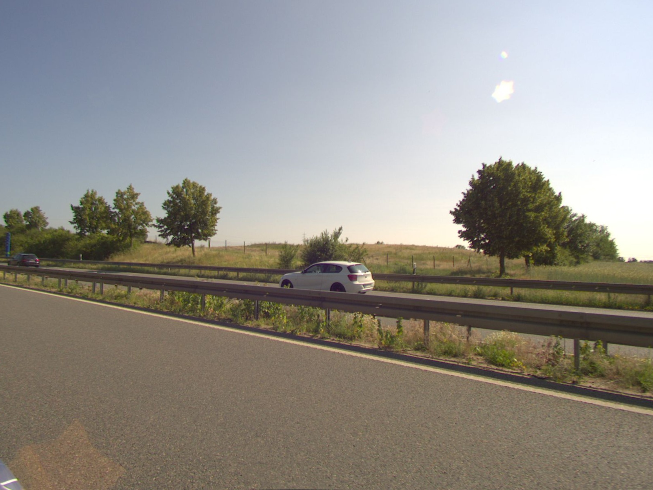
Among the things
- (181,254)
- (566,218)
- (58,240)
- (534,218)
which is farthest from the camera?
(58,240)

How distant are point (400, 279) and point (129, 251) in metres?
40.9

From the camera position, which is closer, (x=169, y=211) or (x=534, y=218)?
(x=534, y=218)

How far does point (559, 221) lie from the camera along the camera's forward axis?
3364 centimetres

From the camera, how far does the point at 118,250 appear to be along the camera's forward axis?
45.8 m

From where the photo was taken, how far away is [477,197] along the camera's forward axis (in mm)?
26770

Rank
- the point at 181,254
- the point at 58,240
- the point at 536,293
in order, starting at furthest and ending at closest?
the point at 58,240
the point at 181,254
the point at 536,293

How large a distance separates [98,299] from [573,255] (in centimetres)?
5382

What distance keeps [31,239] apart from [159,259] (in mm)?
45001

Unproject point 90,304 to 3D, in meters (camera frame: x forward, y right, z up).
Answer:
(11.00, -6.63, -1.63)

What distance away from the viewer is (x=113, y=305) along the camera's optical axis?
10877 mm

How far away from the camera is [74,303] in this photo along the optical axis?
37.0ft

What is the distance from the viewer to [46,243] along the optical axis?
57.4 m

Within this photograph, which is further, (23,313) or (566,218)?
(566,218)

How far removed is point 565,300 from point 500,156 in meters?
15.4

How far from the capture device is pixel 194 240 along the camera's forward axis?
128 feet

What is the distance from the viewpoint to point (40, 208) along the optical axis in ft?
248

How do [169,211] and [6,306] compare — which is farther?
[169,211]

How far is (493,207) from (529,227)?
2938mm

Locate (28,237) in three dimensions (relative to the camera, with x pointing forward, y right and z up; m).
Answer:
(67.59, -51.99, 1.19)

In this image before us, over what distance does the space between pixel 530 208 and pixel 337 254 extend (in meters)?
12.6

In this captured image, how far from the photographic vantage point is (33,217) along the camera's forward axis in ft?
249

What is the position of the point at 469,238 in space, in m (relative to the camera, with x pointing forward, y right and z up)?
(27.44, 9.35, 0.42)
